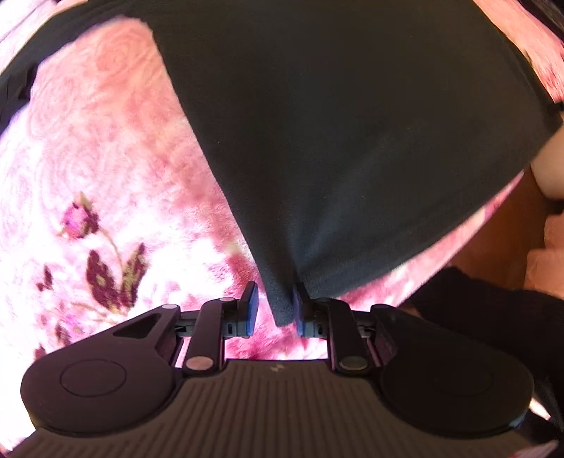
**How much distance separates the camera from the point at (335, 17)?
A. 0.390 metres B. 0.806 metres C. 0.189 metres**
C.

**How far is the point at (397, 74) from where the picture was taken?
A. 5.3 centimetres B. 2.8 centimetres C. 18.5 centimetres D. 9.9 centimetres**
C.

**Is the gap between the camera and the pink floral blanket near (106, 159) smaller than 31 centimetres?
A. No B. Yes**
B.

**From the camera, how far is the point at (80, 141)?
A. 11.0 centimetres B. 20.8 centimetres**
B.

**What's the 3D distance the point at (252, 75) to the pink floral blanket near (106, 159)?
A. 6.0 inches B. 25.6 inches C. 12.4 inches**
A.

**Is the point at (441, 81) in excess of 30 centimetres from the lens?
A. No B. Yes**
A.

